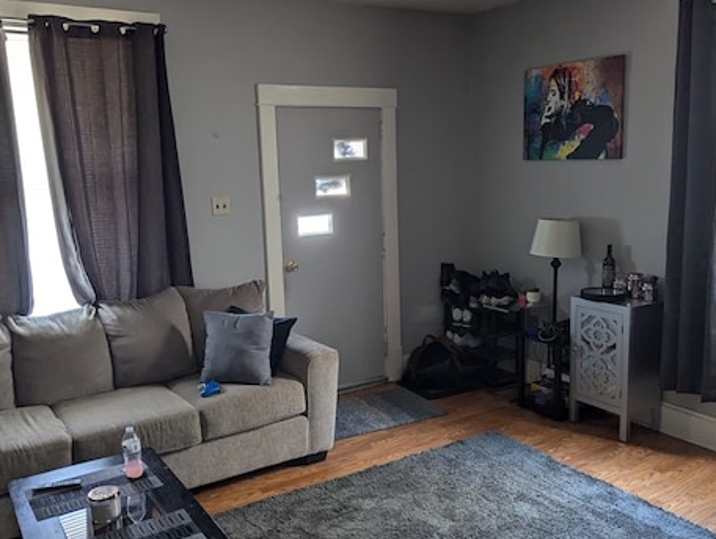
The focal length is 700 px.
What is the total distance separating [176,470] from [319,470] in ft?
2.34

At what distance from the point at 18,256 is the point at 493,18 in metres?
3.30

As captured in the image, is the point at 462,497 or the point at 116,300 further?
the point at 116,300

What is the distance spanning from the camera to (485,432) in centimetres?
387

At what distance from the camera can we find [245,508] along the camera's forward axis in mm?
3102

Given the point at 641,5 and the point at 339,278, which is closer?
the point at 641,5

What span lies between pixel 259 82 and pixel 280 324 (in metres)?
1.51

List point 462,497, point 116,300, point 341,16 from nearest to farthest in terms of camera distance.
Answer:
1. point 462,497
2. point 116,300
3. point 341,16

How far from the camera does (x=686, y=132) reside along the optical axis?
339 cm

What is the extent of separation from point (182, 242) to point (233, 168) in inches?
21.7

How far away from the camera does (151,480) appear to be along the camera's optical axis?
248 cm

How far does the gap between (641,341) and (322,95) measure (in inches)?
93.4

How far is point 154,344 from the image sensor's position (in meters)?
3.58

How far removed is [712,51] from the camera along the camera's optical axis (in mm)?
3240

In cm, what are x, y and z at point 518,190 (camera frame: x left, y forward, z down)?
(-108, 462, -53)

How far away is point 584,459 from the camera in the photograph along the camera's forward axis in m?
3.50

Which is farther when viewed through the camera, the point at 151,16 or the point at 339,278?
the point at 339,278

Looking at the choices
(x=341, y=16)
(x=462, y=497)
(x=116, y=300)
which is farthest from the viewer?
(x=341, y=16)

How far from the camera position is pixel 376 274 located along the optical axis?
4738mm

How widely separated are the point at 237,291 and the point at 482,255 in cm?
195

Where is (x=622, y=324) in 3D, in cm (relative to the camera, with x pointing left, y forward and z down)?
(-138, 360, 29)

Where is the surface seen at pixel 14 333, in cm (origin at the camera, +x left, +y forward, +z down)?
(161, 333, 30)

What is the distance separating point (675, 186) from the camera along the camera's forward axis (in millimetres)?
3453
